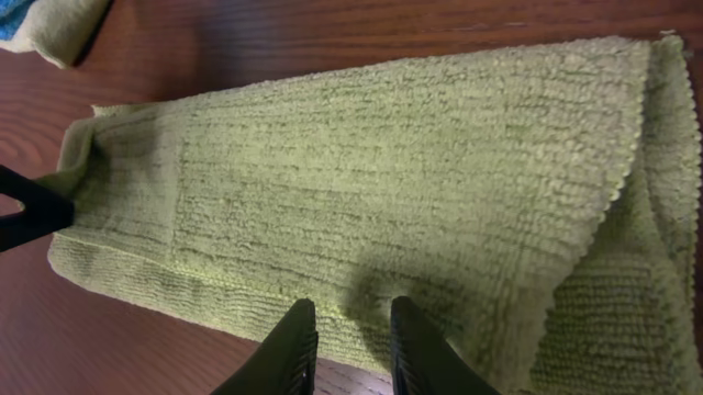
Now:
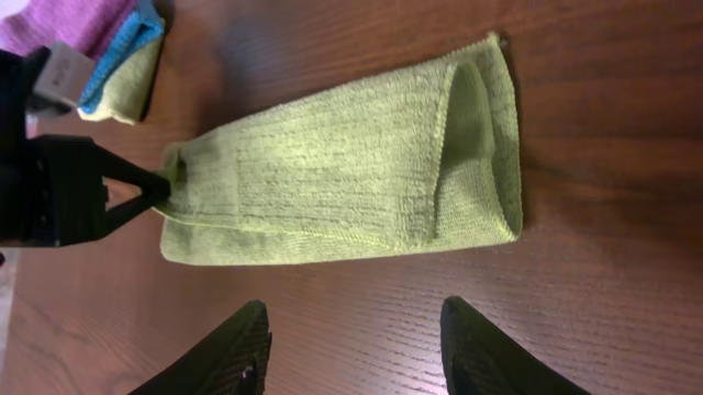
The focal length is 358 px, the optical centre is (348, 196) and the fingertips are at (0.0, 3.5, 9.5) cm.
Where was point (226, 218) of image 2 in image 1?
[150, 246]
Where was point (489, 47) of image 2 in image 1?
[663, 53]
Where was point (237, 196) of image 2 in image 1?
[174, 216]
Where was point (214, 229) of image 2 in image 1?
[129, 254]
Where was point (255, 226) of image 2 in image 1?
[197, 269]
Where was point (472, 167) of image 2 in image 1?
[625, 270]
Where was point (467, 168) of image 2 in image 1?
[611, 269]
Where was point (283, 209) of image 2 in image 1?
[249, 248]
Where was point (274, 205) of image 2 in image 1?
[233, 240]
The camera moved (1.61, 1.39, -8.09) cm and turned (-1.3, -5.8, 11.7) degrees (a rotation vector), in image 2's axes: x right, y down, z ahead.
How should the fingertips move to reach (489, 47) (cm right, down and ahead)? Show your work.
In image 1: (663, 53)
Lens distortion: small
Corrected for the turn = (663, 53) rotated by (1.3, 5.8, -11.7) degrees = (696, -43)
Disparity in x = 696 - 489 = 207 px
Pixels from centre = 696 - 348 = 348 px
Depth = (focal length × move right - pixels from centre × move ahead) / disparity = (358 × 1.61 - 348 × (-8.09)) / 207 = (576.38 - (-2815.32)) / 207 = 3391.7 / 207 = 16.4 cm
Right of the camera = (x - centre x) × depth / focal length = (489 - 348) × 16.4 / 358 = 6.5 cm
Down from the camera = (y - centre y) × depth / focal length = (47 - 196) × 16.4 / 358 = -6.8 cm
Offset = (right, down, depth) - fingertips = (6.5, -6.8, 16.4) - (0.0, 3.5, 9.5) = (6.5, -10.3, 6.9) cm
Is that point where the fingertips would close? no
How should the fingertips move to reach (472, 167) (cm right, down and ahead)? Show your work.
In image 1: (625, 270)
Lens distortion: small
Corrected for the turn = (625, 270) rotated by (1.3, 5.8, -11.7) degrees = (697, 201)
Disparity in x = 697 - 472 = 225 px
Pixels from centre = 697 - 348 = 349 px
Depth = (focal length × move right - pixels from centre × move ahead) / disparity = (358 × 1.61 - 349 × (-8.09)) / 225 = (576.38 - (-2823.41)) / 225 = 3399.79 / 225 = 15.1 cm
Right of the camera = (x - centre x) × depth / focal length = (472 - 348) × 15.1 / 358 = 5.2 cm
Down from the camera = (y - centre y) × depth / focal length = (167 - 196) × 15.1 / 358 = -1.2 cm
Offset = (right, down, depth) - fingertips = (5.2, -1.2, 15.1) - (0.0, 3.5, 9.5) = (5.2, -4.7, 5.6) cm
Is that point where the fingertips would close? no
